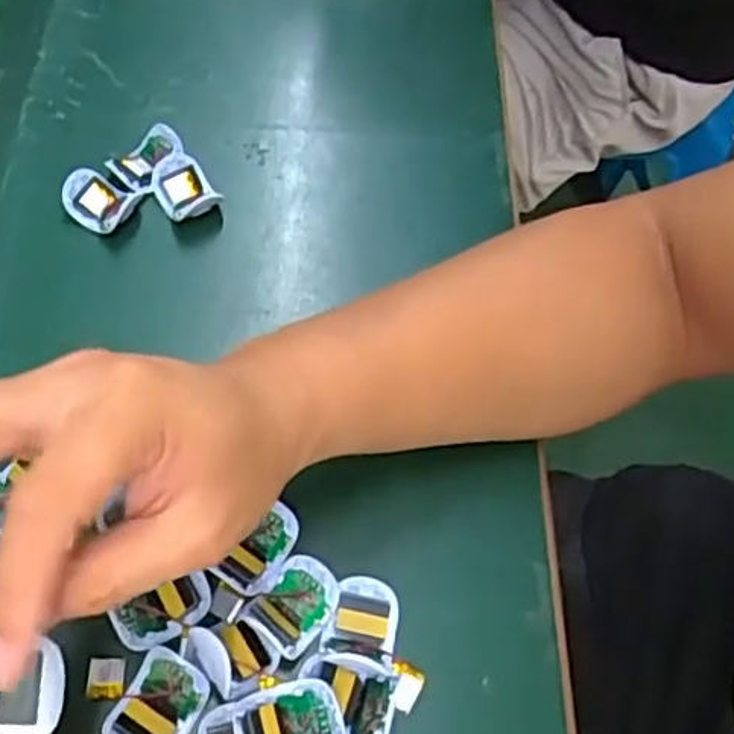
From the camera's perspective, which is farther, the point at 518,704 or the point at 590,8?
the point at 590,8

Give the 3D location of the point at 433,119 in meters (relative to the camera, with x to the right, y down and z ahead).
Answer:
(0.040, -0.153, 0.530)

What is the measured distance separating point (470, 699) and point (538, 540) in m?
0.08

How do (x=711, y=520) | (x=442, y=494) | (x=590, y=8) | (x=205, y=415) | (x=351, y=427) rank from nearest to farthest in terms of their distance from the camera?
(x=205, y=415)
(x=351, y=427)
(x=442, y=494)
(x=711, y=520)
(x=590, y=8)

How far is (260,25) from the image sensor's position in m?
0.56

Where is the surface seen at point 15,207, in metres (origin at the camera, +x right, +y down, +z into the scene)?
(-0.198, -0.090, 0.458)

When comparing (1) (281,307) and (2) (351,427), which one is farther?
(1) (281,307)

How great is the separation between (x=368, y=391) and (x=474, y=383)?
0.06 m

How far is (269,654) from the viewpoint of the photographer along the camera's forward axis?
1.166 feet

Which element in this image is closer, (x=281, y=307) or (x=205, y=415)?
(x=205, y=415)

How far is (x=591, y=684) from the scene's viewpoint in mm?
550

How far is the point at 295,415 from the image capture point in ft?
0.99

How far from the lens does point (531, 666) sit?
0.37 m

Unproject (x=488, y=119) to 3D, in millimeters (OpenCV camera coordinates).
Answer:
(73, -152, 530)

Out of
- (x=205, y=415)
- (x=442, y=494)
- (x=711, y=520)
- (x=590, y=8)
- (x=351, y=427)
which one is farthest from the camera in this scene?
(x=590, y=8)

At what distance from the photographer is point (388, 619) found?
371 millimetres

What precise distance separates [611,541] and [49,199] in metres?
0.41

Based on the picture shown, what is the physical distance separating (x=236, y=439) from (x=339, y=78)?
350mm

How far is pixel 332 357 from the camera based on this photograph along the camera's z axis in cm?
32.9

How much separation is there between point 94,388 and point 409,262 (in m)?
0.26

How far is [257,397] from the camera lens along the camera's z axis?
0.29 metres

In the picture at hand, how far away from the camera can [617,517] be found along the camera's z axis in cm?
58.7

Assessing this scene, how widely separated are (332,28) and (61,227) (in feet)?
0.77
